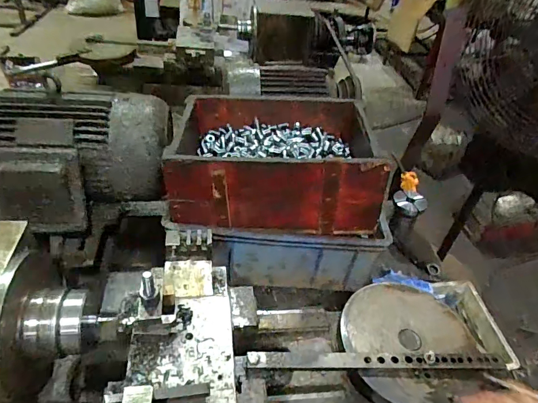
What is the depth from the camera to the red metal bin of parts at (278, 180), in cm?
72.3
